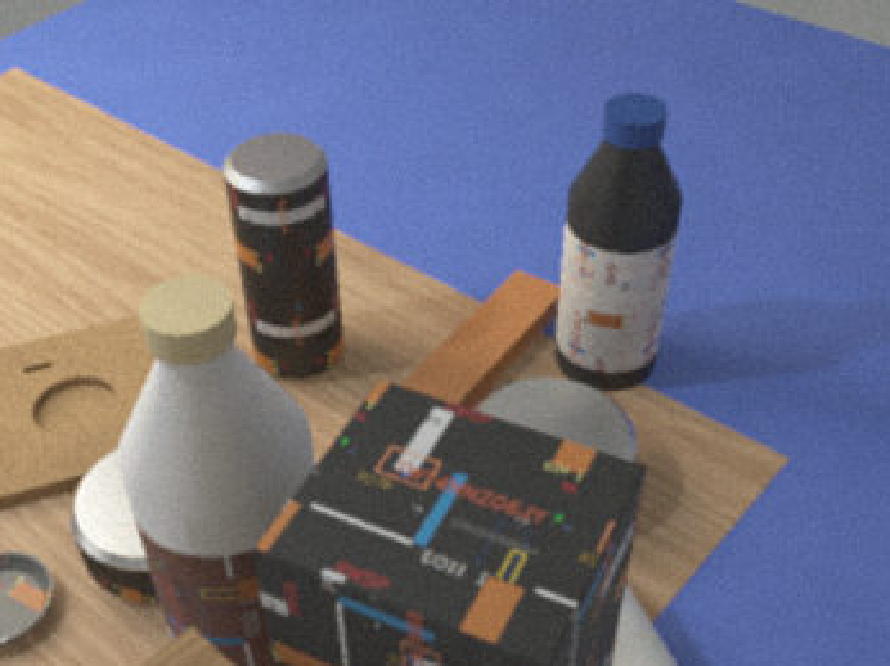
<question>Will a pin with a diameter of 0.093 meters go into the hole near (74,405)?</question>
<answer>no</answer>
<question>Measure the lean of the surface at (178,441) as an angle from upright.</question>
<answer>around 27 deg</answer>
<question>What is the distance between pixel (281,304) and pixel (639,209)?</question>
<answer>around 0.192 meters</answer>
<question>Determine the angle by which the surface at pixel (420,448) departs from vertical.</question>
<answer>around 90 deg</answer>
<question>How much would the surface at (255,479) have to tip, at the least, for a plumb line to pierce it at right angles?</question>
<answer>around 63 deg</answer>
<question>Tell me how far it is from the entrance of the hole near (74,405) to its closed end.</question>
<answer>around 0.007 meters</answer>
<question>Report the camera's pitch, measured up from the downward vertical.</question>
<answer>around 49 deg</answer>
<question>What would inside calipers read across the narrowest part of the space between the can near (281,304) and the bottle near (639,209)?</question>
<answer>around 0.122 meters</answer>
